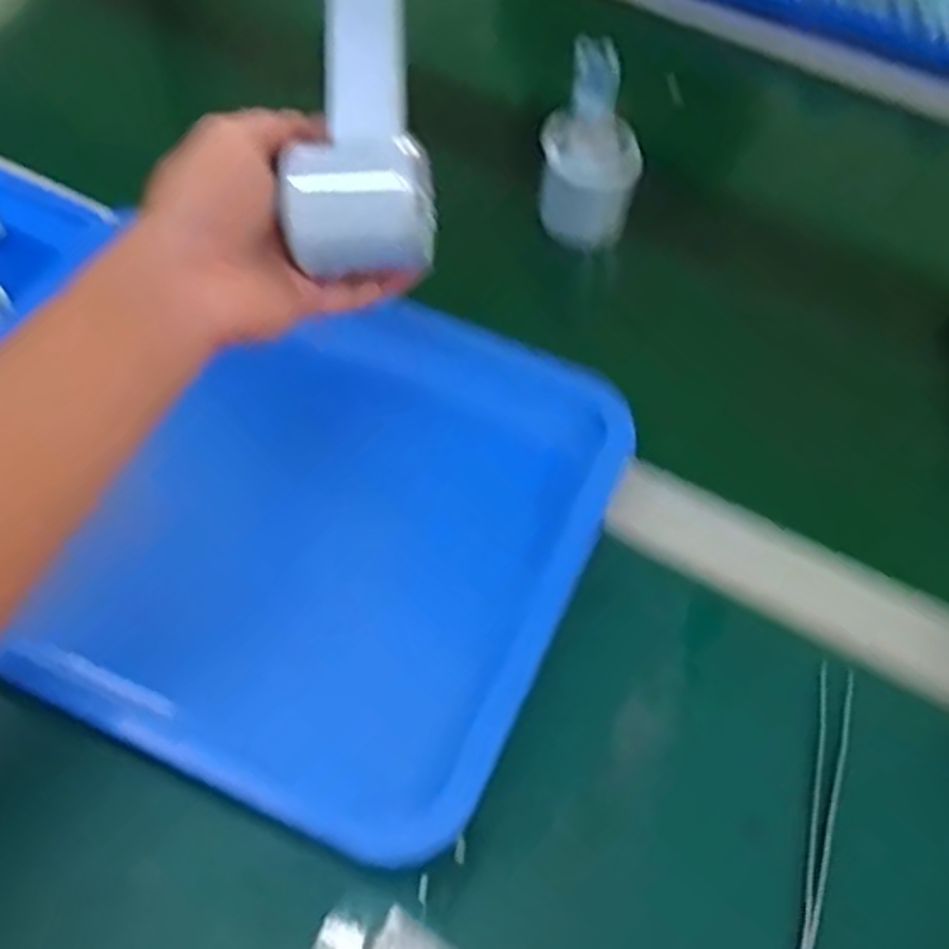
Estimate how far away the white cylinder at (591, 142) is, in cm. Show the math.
Edge pixels: (589, 36), (589, 251)
Actual span: about 14.0 cm
Span in pixels = 251 - 36 = 215 px
Focal length: about 990 px
Distance from the camera = focal length * actual span / span in pixels = 990 * 14.0 / 215 = 64.5 cm
